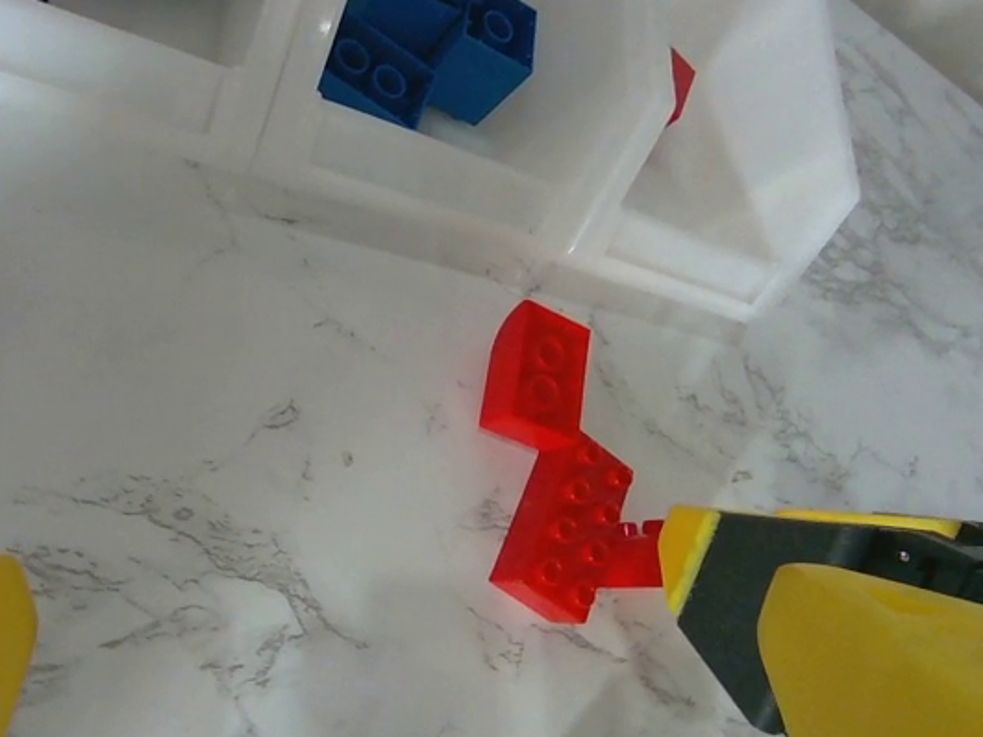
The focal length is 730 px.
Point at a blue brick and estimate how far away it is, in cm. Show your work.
Position in the image: (487, 54)
Endpoints: (450, 35), (521, 82)
Apparent span = sqrt((521 - 450)^2 + (82 - 35)^2) = 85 px
Actual span: about 3.3 cm
Distance = focal length * actual span / apparent span = 730 * 3.3 / 85 = 28.3 cm
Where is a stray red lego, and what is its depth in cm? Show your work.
Position in the image: (532, 406)
Endpoints: (526, 444), (549, 309)
Apparent span = sqrt((549 - 526)^2 + (444 - 309)^2) = 137 px
Actual span: about 5.1 cm
Distance = focal length * actual span / apparent span = 730 * 5.1 / 137 = 27.2 cm
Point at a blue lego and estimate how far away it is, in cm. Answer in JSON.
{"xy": [373, 76], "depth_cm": 26.1}
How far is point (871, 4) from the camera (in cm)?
55.2
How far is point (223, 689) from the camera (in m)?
0.21
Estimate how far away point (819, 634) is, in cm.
8.3
